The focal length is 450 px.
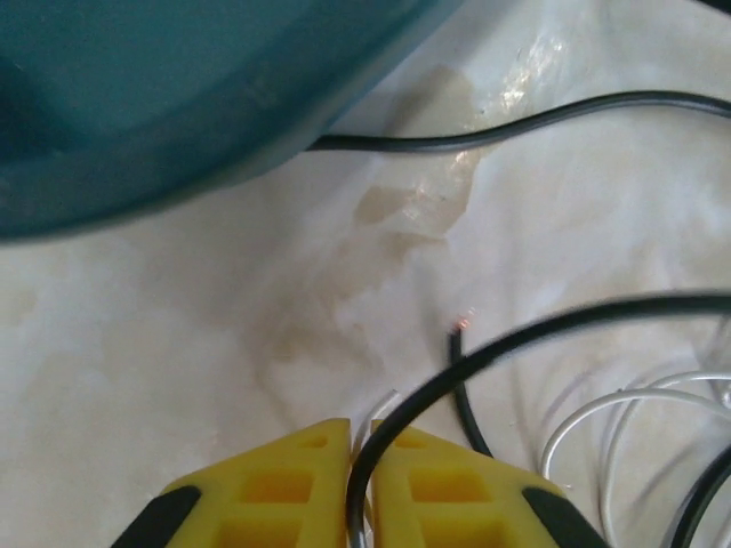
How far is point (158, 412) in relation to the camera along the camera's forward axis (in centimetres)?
10.0

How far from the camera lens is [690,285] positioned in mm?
103

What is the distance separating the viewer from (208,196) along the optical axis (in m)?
0.098

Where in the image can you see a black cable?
(514, 340)

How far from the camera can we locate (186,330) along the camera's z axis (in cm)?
9.9

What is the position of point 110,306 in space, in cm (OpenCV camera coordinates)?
(-5.4, 0.6, 9.8)

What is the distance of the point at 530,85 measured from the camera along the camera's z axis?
0.099m

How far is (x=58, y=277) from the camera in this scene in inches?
3.83

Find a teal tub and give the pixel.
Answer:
(171, 126)

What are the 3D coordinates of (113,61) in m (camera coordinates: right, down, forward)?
(-0.051, -0.045, 0.092)

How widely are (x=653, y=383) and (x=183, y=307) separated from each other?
4.31 inches

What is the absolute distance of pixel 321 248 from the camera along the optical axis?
3.91 inches

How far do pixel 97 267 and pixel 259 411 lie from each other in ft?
0.156

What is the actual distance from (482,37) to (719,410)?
102mm

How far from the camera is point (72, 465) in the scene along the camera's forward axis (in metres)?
0.100

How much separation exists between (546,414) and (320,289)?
0.196 ft
